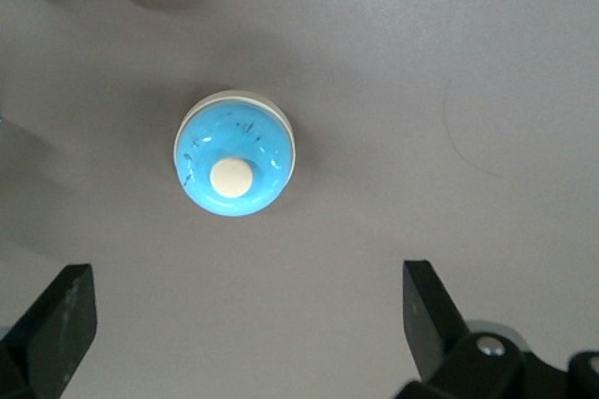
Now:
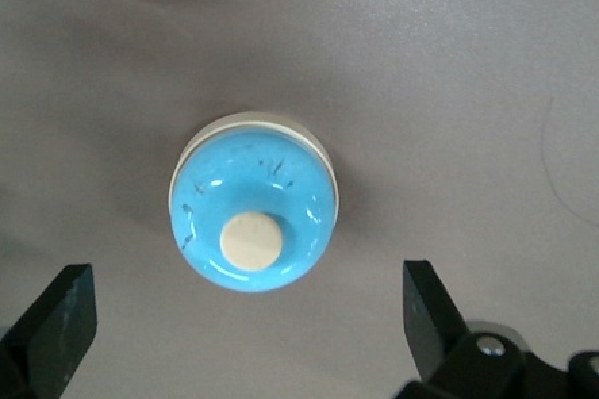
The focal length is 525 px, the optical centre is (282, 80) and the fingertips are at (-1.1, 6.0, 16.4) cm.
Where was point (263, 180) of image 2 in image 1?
[239, 136]
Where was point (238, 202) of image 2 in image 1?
[222, 151]
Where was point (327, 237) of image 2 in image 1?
[287, 178]
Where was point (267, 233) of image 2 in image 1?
[241, 171]
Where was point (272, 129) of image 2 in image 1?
[246, 101]
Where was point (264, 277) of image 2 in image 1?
[241, 204]
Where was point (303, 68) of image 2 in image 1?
[269, 57]
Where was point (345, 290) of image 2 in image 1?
[302, 219]
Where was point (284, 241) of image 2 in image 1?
[254, 177]
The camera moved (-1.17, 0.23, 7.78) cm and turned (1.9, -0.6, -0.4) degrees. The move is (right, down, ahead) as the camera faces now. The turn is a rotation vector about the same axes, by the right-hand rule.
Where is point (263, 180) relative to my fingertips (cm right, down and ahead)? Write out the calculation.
Match in image 1: (239, 136)
Lens distortion: small
Corrected for the turn = (239, 136) rotated by (-1.9, 0.6, 0.4) degrees = (244, 153)
Shift in y = 153 − 180 = -27 px
Pixels from centre = 153 − 80 = 73 px
Depth = (focal length × move down − pixels from centre × move ahead) / shift = (525 × 0.23 − 73 × 7.78) / (-27) = (120.75 − 567.94) / (-27) = -447.19 / (-27) = 16.6 cm
Right of the camera = (x − centre x) × depth / focal length = (263 − 282) × 16.6 / 525 = -0.6 cm
Down from the camera = (y − centre y) × depth / focal length = (180 − 80) × 16.6 / 525 = 3.2 cm
From the fingertips = (right, down, depth) − fingertips = (-0.6, 3.2, 16.6) − (-1.1, 6.0, 16.4) = (0.5, -2.8, 0.2) cm
Between the fingers? no
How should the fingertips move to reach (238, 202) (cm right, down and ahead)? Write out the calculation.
Match in image 1: (222, 151)
Lens distortion: small
Corrected for the turn = (222, 151) rotated by (-1.9, 0.6, 0.4) degrees = (227, 168)
Shift in y = 168 − 202 = -34 px
Pixels from centre = 168 − 80 = 88 px
Depth = (focal length × move down − pixels from centre × move ahead) / shift = (525 × 0.23 − 88 × 7.78) / (-34) = (120.75 − 684.64) / (-34) = -563.89 / (-34) = 16.6 cm
Right of the camera = (x − centre x) × depth / focal length = (238 − 282) × 16.6 / 525 = -1.4 cm
Down from the camera = (y − centre y) × depth / focal length = (202 − 80) × 16.6 / 525 = 3.9 cm
From the fingertips = (right, down, depth) − fingertips = (-1.4, 3.9, 16.6) − (-1.1, 6.0, 16.4) = (-0.3, -2.1, 0.2) cm
Between the fingers? no
